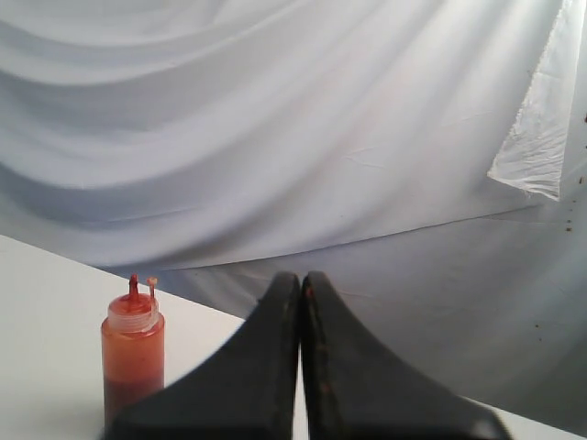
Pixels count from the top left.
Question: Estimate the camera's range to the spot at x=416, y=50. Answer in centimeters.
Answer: The camera is 104.2 cm from the spot at x=416, y=50.

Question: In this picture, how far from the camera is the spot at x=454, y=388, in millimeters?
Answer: 1182 mm or so.

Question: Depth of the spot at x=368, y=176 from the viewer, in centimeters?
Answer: It's roughly 114.3 cm from the lens.

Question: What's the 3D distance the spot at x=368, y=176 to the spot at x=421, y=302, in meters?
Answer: approx 0.356 m

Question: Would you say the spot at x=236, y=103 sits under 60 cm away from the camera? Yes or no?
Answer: no

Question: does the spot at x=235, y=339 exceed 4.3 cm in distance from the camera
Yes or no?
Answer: yes

